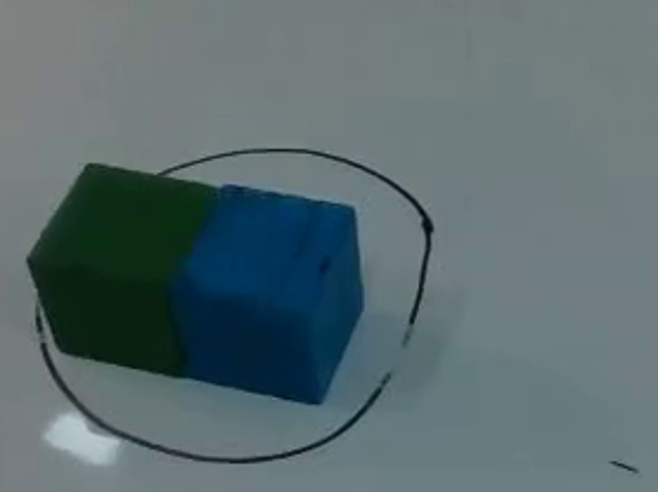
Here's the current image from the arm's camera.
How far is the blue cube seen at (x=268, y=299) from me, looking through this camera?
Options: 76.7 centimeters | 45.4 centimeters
45.4 centimeters
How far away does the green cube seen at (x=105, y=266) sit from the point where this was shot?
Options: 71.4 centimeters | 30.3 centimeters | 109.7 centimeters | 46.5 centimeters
46.5 centimeters
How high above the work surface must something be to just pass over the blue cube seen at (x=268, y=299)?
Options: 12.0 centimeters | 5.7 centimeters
5.7 centimeters
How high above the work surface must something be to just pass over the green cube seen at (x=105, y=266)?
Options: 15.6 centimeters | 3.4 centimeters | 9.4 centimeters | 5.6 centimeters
5.6 centimeters
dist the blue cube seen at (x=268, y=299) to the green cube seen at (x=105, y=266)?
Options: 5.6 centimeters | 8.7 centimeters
5.6 centimeters
